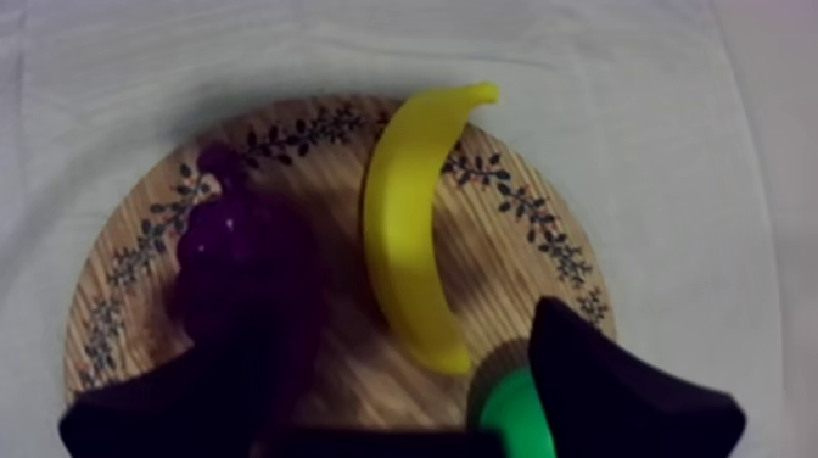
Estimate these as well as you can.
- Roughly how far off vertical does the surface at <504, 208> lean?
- approximately 85 degrees
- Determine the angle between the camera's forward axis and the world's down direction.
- approximately 16 degrees
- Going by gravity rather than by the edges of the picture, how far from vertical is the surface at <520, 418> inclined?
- approximately 41 degrees
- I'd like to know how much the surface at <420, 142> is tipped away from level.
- approximately 7 degrees
